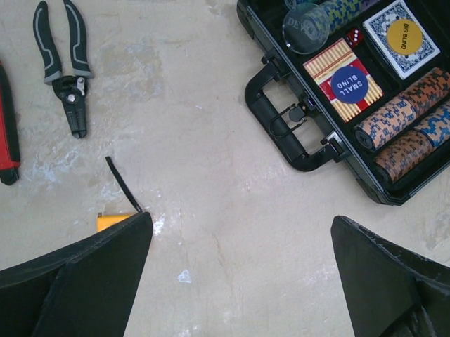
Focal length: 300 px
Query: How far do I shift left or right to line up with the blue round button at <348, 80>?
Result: 4.8 in right or so.
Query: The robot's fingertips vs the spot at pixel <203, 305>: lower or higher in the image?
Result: The robot's fingertips are higher in the image.
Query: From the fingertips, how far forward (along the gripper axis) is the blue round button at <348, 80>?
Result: Roughly 10.1 in.
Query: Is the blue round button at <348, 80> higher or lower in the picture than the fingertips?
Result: In the picture, the blue round button at <348, 80> appears higher than the fingertips.
